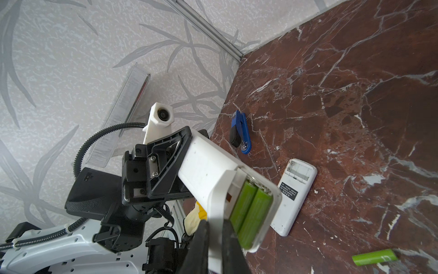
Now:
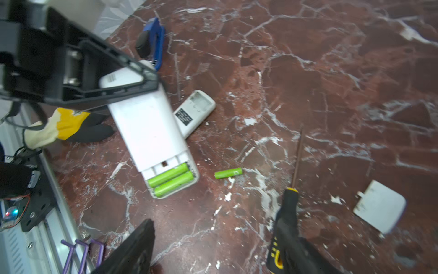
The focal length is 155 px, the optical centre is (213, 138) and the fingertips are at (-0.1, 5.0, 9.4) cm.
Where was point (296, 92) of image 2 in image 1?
[432, 121]
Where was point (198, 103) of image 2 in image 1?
[297, 172]
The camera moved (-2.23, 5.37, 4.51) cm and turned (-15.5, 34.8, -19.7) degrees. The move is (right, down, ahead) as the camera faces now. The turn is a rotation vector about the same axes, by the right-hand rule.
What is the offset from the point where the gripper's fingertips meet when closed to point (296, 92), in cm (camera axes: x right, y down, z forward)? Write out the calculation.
Match in image 1: (432, 121)
Lens distortion: small, but non-square pixels can throw off triangulation
Depth ≈ 26.8 cm
Right of the camera ≈ 14.5 cm
Down from the camera ≈ -7.4 cm
From the fingertips = (right, down, depth) − fingertips = (14.5, -7.4, 26.8) − (-0.1, 5.0, 9.4) = (14.6, -12.4, 17.4) cm
Between the fingers? no
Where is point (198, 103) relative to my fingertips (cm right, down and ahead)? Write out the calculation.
Match in image 1: (297, 172)
Lens distortion: small, but non-square pixels can throw off triangulation
Depth ≈ 29.5 cm
Right of the camera ≈ -2.8 cm
Down from the camera ≈ -6.3 cm
From the fingertips = (right, down, depth) − fingertips = (-2.8, -6.3, 29.5) − (-0.1, 5.0, 9.4) = (-2.7, -11.3, 20.1) cm
Between the fingers? no
